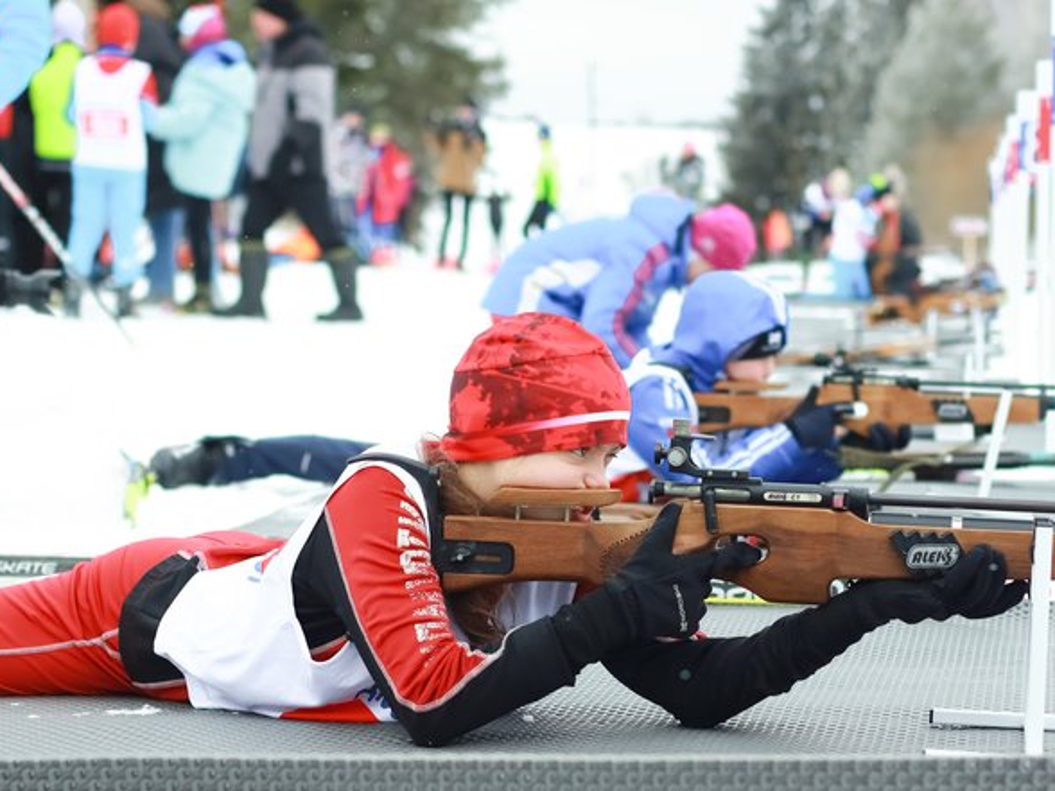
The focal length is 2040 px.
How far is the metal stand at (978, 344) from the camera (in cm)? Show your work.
Opposite edges: (976, 306), (970, 378)
Physical span ≈ 38.8 cm
Span in pixels = √((976 - 970)² + (378 - 306)²) = 72 px
Distance = focal length · physical span / span in pixels = 2040 · 38.8 / 72 = 1099.3 cm
